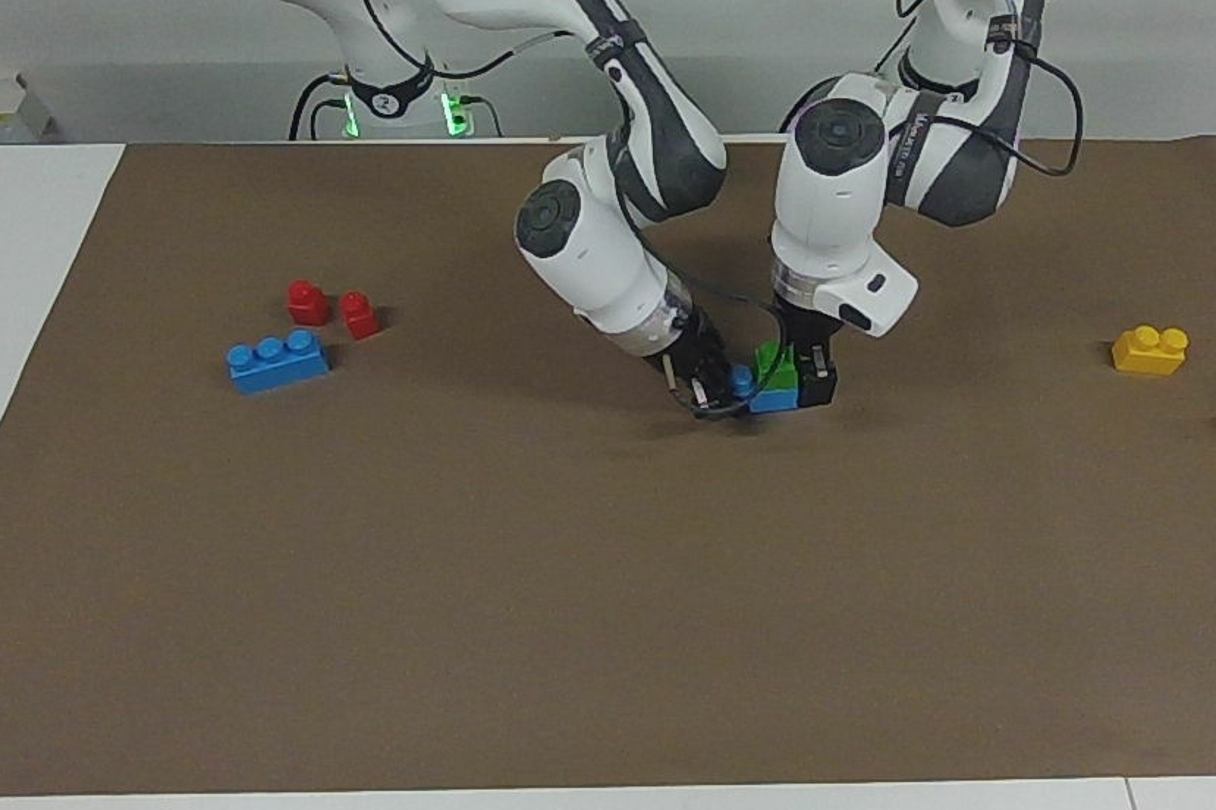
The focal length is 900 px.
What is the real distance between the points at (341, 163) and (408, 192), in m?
0.11
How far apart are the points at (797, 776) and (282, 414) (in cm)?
64.5
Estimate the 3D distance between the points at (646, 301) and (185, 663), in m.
0.55
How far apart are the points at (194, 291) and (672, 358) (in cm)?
61.7
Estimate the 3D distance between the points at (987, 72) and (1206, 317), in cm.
55.2
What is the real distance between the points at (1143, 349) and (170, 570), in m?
1.05
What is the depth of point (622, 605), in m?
0.88
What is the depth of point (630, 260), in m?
0.78
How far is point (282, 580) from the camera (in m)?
0.88
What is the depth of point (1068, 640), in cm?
85.9
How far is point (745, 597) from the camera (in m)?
0.88
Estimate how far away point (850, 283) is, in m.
0.78
